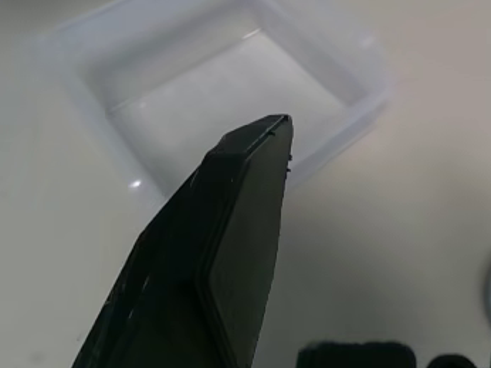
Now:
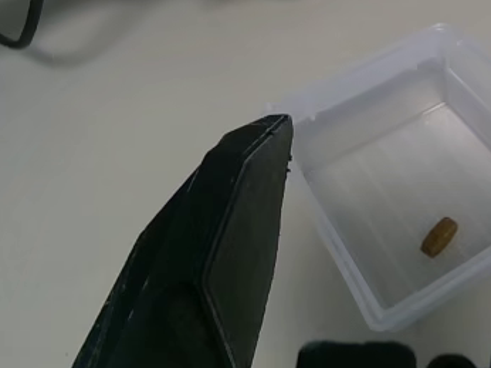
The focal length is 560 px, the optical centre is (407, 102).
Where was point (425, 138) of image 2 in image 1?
[238, 65]
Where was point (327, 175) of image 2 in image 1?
[133, 111]
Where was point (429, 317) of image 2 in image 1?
hidden
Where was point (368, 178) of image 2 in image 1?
[178, 109]
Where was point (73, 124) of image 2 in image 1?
out of view
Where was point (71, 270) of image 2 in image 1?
out of view
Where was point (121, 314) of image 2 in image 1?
on the gripper
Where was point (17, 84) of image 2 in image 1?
out of view
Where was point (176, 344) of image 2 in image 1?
on the gripper
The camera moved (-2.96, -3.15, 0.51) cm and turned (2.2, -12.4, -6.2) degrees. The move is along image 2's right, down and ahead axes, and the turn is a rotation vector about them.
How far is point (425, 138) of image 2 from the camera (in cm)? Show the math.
In image 1: (238, 65)
Lens distortion: small
With the camera's turn undone = (238, 65) rotated by (-2.2, 12.4, 6.2) degrees = (368, 77)
Parallax in y = 77 − 138 = -61 px
Pixels from centre = 77 − 102 = -25 px
Depth = (focal length × move down − pixels from centre × move ahead) / parallax = (560 × (-3.15) − (-25) × 0.51) / (-61) = (-1764 − (-12.75)) / (-61) = -1751.25 / (-61) = 28.7 cm
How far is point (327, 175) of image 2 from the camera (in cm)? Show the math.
In image 1: (133, 111)
Lens distortion: small
With the camera's turn undone = (133, 111) rotated by (-2.2, 12.4, 6.2) degrees = (270, 110)
Parallax in y = 110 − 175 = -65 px
Pixels from centre = 110 − 102 = 8 px
Depth = (focal length × move down − pixels from centre × move ahead) / parallax = (560 × (-3.15) − 8 × 0.51) / (-65) = (-1764 − 4.08) / (-65) = -1768.08 / (-65) = 27.2 cm
